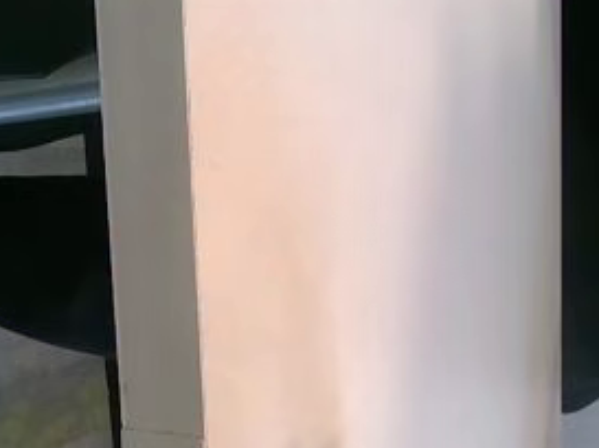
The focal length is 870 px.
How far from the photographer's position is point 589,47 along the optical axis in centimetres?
49.0

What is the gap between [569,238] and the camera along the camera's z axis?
49.5cm

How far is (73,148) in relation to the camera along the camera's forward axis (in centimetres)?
136.5

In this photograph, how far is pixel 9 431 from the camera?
1.192 metres
